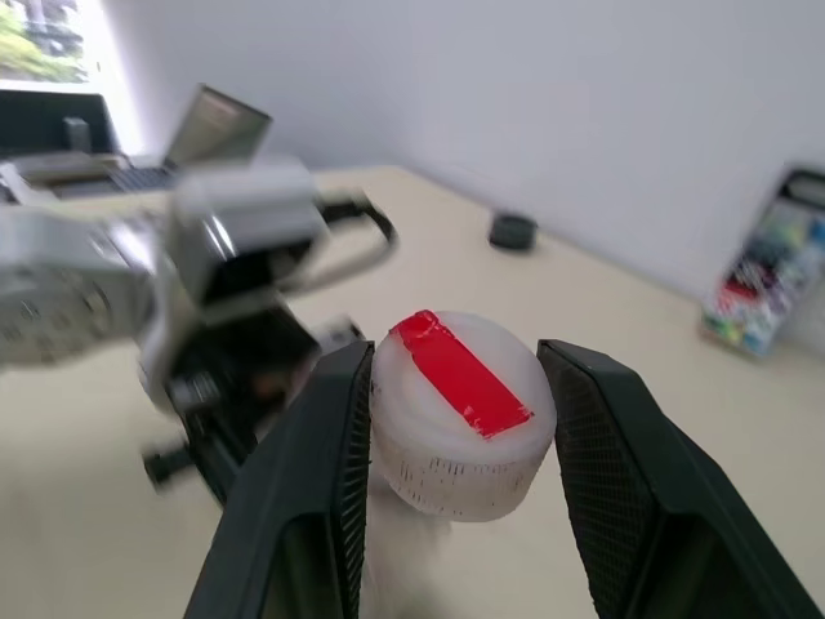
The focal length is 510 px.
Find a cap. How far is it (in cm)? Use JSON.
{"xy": [459, 413], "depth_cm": 8.4}
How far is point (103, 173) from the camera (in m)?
0.94
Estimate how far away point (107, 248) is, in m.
0.22
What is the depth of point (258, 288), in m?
0.18
